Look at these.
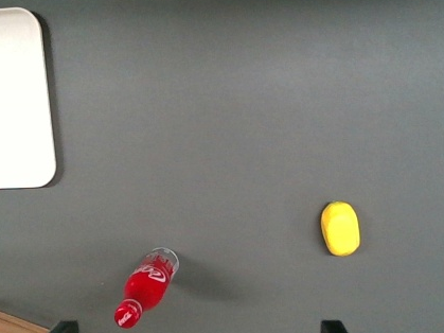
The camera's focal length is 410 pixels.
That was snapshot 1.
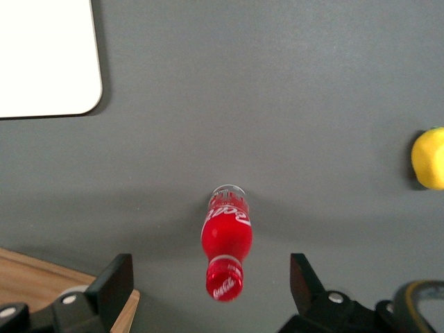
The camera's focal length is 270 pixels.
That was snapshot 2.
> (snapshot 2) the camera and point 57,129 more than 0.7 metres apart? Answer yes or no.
no
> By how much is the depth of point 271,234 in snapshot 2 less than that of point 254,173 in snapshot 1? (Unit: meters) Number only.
0.229
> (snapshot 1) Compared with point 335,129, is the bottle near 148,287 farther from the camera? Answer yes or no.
no
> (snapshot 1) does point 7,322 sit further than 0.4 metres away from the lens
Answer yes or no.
yes
